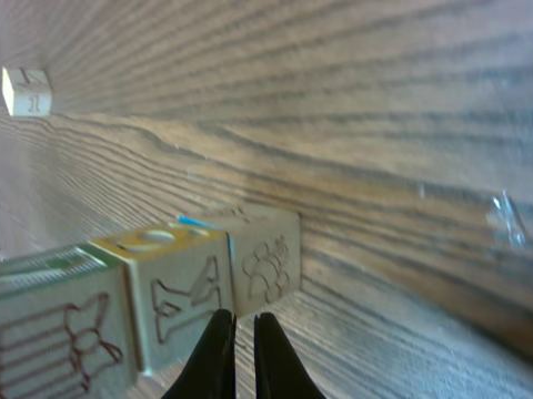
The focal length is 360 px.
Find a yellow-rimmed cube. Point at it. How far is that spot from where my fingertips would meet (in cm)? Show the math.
Where the fingertips would meet: pixel (254, 330), depth ≈ 9.5 cm
Yellow-rimmed cube: pixel (173, 255), depth ≈ 9.0 cm
Forward = object depth − fingertip depth = 9.0 − 9.5 = -0.5 cm
Right of the fingertips ≈ -2.0 cm
Down from the fingertips ≈ -2.0 cm
Distance = √(forward² + right² + down²) = √((-0.5)² + (-2.0)² + (-2.0)²) = 2.9 cm
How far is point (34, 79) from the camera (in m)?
0.309
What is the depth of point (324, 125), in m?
0.110
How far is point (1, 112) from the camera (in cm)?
51.2
